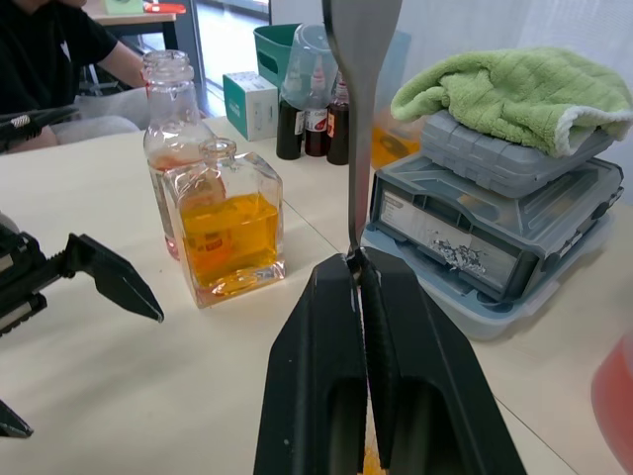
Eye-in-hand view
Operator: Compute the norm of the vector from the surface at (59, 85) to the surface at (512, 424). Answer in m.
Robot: 1.12
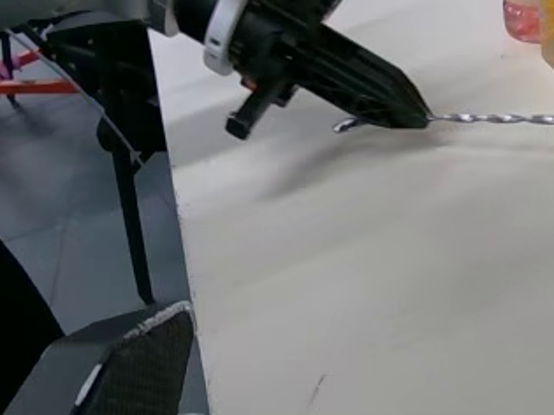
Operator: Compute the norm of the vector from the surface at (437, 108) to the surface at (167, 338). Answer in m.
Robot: 0.32
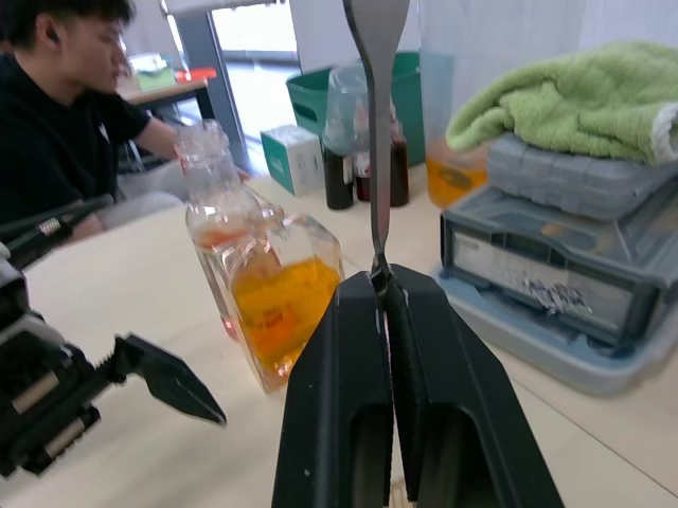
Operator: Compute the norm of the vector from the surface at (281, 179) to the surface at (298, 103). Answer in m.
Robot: 0.12
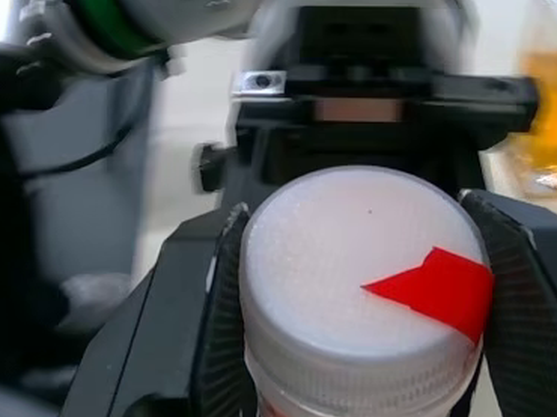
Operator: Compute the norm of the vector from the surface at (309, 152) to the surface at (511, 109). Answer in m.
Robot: 0.05
